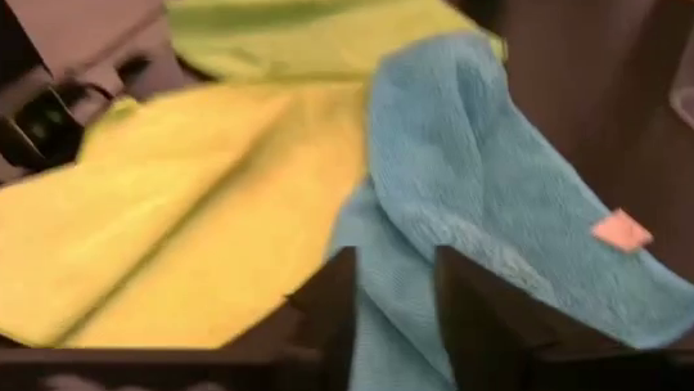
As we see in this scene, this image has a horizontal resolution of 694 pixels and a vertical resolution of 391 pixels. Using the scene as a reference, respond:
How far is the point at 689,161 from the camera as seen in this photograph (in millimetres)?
249

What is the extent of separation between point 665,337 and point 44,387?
0.691ft

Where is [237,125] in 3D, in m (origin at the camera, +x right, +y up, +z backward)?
(-0.074, 0.047, -0.282)

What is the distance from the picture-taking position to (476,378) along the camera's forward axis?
76mm

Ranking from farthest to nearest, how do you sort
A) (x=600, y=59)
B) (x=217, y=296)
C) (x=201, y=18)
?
1. (x=201, y=18)
2. (x=600, y=59)
3. (x=217, y=296)

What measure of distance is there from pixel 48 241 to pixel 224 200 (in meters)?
0.095

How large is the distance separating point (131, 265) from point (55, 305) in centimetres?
3.6

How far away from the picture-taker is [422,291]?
179 millimetres

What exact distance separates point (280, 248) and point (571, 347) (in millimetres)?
176

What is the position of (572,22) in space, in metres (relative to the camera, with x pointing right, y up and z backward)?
(0.224, 0.172, -0.404)

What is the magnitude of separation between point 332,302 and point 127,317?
16.3cm

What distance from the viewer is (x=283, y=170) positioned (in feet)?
0.871

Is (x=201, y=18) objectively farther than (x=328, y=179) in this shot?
Yes

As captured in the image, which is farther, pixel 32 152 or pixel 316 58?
pixel 316 58

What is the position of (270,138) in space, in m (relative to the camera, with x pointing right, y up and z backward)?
(-0.052, 0.039, -0.285)

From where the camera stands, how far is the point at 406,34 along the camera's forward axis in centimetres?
40.2

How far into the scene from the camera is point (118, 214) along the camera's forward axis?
9.16 inches

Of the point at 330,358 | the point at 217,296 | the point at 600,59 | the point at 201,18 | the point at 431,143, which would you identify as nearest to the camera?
the point at 330,358

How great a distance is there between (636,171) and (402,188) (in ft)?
0.486

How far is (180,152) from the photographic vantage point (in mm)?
268

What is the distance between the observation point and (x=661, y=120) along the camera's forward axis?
0.921 ft

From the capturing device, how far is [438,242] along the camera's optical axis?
7.27 inches

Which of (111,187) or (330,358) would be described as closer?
(330,358)
